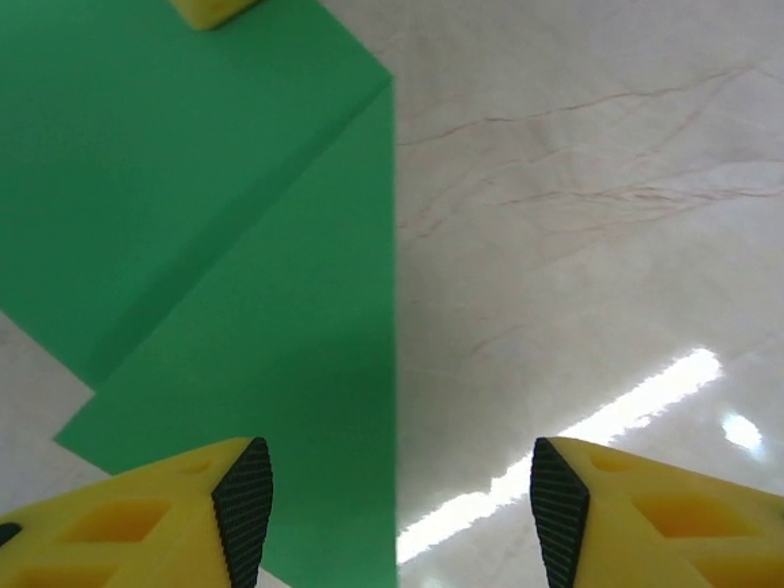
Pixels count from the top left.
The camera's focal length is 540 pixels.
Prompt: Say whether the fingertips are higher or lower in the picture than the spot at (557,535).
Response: Higher.

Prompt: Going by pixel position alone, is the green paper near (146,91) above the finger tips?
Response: Yes.

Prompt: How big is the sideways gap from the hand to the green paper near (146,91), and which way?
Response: 50 mm left.

